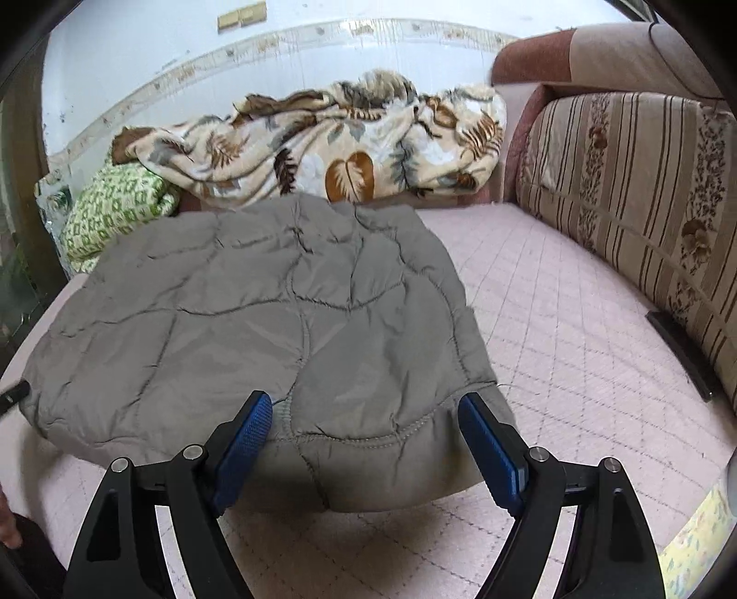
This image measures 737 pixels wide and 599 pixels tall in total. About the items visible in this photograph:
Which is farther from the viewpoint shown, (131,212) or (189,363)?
(131,212)

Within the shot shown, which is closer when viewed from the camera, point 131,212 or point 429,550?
point 429,550

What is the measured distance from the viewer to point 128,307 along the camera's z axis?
0.557 ft

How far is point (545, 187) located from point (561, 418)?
1.719 ft

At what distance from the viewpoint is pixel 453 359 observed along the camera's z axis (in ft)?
0.48

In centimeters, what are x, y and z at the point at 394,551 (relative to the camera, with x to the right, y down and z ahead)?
(1.8, 13.5, 12.3)

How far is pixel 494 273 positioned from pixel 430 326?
0.789ft

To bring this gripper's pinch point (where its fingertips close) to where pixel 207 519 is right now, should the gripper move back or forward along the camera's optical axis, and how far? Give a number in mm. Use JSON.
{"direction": "back", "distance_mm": 85}

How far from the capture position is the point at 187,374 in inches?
5.42

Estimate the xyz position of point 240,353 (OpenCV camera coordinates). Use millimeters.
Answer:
(-70, 20, 149)

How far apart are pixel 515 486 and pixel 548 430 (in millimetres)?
150

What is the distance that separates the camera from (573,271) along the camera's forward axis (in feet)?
1.12

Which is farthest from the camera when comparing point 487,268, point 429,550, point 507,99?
point 507,99

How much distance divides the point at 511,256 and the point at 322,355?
353mm

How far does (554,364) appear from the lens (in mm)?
217

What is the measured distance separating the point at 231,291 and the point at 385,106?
0.72 metres

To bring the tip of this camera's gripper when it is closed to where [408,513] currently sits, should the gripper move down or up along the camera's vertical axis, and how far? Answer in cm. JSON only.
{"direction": "down", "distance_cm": 8.3}

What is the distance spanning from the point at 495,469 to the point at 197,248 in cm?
28.7

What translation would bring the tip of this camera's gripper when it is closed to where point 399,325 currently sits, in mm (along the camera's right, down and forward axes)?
(19, -32, 34)

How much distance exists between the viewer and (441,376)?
0.14m

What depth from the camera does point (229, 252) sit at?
22.0 centimetres

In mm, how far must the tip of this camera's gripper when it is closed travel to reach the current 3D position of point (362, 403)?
6

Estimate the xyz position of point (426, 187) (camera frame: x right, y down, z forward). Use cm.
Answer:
(12.9, -27.2, 53.8)

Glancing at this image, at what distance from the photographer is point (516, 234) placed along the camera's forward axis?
0.45m

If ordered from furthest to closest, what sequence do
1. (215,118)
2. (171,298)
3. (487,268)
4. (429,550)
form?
(215,118) > (487,268) > (171,298) > (429,550)

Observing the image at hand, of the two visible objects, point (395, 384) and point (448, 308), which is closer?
point (395, 384)

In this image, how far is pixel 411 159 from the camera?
0.52m
